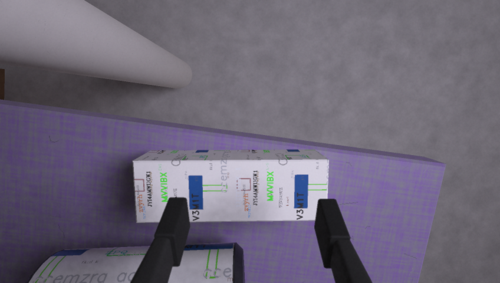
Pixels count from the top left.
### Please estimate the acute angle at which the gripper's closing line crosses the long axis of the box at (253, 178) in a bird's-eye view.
1 degree

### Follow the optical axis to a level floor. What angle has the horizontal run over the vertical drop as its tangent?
8 degrees

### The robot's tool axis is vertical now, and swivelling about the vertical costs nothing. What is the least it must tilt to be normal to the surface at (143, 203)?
0 degrees

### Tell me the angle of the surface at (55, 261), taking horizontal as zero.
86 degrees

